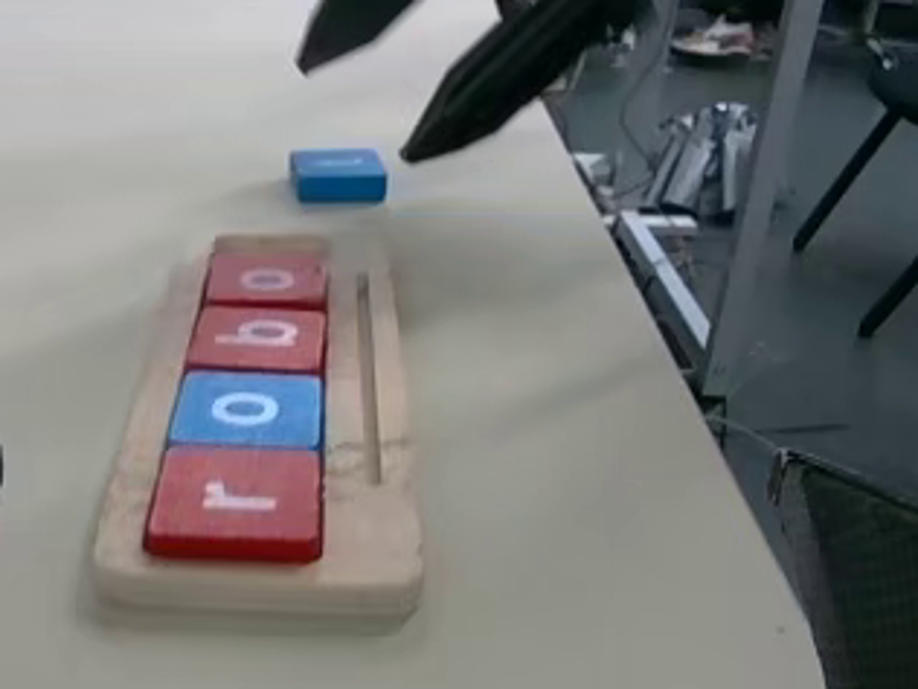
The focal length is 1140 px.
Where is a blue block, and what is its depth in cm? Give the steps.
Location: (228, 405)
Edge pixels: (176, 407), (321, 412)
Size in pixels = sqrt((321 - 176)^2 + (412 - 407)^2) = 145 px
Actual size ≈ 2.9 cm
Depth = focal length * actual size / size in pixels = 1140 * 2.9 / 145 = 22.8 cm
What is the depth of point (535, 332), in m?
0.290
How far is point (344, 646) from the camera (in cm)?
18.9
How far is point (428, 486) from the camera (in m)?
0.230
